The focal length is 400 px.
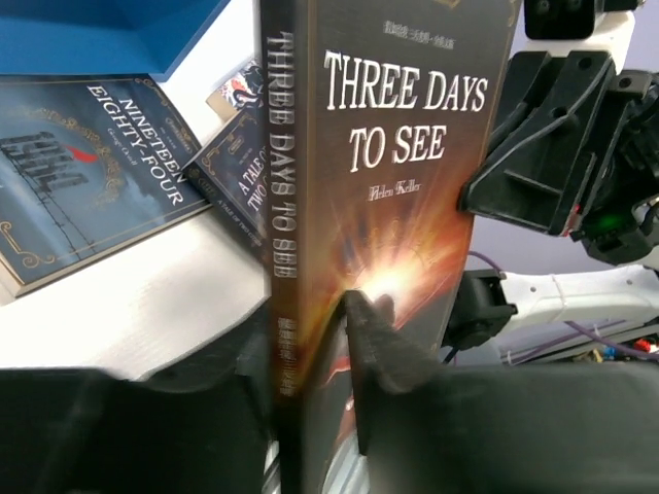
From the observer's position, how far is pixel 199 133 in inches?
16.97

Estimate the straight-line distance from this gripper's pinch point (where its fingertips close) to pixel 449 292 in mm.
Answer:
101

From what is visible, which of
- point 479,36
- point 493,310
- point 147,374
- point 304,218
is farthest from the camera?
point 493,310

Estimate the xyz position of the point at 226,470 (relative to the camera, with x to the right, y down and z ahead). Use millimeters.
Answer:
(-19, 38, 70)

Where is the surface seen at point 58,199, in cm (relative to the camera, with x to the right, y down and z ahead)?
(-18.2, -3.6, 26.5)

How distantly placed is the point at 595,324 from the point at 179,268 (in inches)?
28.49

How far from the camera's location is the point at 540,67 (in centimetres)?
22.3

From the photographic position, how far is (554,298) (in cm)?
46.9

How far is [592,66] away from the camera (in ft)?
0.690

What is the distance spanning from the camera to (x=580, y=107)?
0.214 meters

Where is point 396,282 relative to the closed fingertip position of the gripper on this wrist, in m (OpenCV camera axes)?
(0.033, -0.004, 0.018)

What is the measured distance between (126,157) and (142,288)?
10.7cm

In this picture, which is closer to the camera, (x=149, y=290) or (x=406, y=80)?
(x=406, y=80)

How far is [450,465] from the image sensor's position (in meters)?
0.031

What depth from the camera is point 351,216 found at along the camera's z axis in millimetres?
123

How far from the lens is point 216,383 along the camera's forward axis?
0.064 meters

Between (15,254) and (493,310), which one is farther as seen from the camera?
(493,310)

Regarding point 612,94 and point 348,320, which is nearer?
point 348,320

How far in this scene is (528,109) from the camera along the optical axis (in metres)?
0.220

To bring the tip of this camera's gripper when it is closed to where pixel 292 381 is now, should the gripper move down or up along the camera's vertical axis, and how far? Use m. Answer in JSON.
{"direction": "down", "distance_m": 0.019}

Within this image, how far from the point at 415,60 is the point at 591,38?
0.568ft

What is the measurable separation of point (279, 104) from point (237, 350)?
0.177 ft

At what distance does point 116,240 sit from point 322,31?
0.253 metres

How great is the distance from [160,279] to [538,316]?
40.9cm

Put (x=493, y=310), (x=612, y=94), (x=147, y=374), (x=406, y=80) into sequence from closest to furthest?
(x=406, y=80)
(x=612, y=94)
(x=147, y=374)
(x=493, y=310)

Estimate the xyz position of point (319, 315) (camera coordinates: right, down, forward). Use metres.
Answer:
(-0.004, 0.019, 0.119)

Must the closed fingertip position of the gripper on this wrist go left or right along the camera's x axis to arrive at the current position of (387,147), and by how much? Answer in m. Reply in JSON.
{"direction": "right", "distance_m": 0.024}
